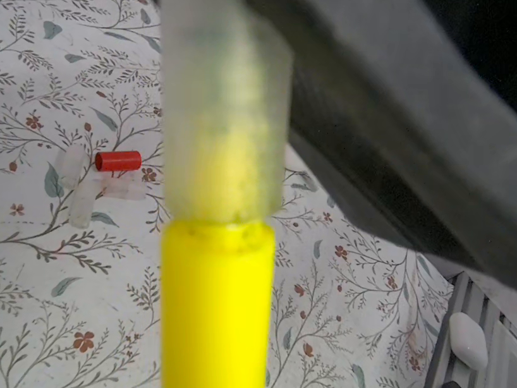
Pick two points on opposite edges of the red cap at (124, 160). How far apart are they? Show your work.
Physical size ≈ 4.1 cm
Edge pixels: (94, 162), (141, 160)
Size in the image = √((141 - 94)² + (162 - 160)²) = 47 px
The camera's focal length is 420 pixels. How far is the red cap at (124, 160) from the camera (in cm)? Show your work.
Distance from the camera = focal length · physical size / size in the image = 420 · 4.1 / 47 = 36.6 cm
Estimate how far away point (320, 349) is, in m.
0.386
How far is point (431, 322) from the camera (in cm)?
49.9
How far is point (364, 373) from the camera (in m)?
0.397
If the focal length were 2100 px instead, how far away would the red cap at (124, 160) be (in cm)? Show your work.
Distance from the camera = focal length · physical size / size in the image = 2100 · 4.1 / 47 = 183.2 cm
